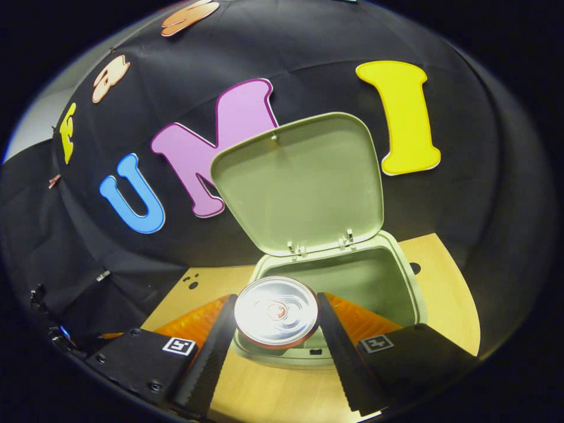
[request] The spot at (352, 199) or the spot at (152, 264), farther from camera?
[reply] spot at (152, 264)
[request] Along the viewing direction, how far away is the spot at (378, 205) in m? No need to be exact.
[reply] 0.21
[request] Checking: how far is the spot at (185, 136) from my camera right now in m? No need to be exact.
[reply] 0.36
